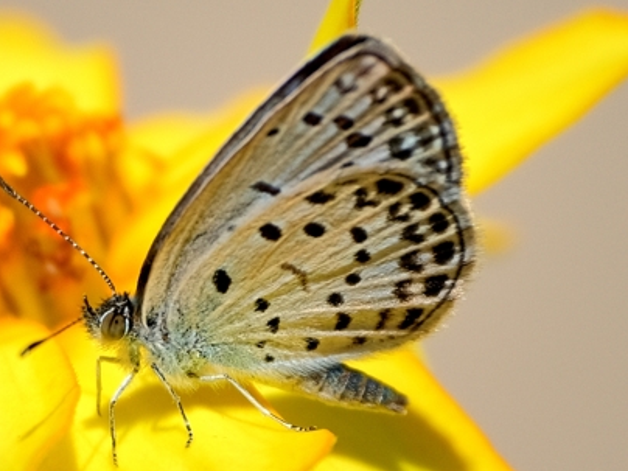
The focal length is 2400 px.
[request] Please compute the straight-line distance between the surface at 400,209 and the butterfly @ 300,244. (in centimetres)
[reply] 0.3 cm
[request] Taking 20 cm as the threshold, is the butterfly beyond it from the camera? Reply YES or NO.
[reply] NO
[request] Estimate the distance that separates the surface at 235,165 and the surface at 378,333. (in centimetres)
[reply] 0.7 cm
[request] Guess how far the surface at 378,333 is from the lens. (in centimetres)
[reply] 6.9 cm
[request] Is it more than 3.2 cm from the camera to the surface at 339,165? Reply YES or NO.
[reply] YES
[request] Report the depth value at the surface at 235,165. (in centimetres)
[reply] 6.7 cm
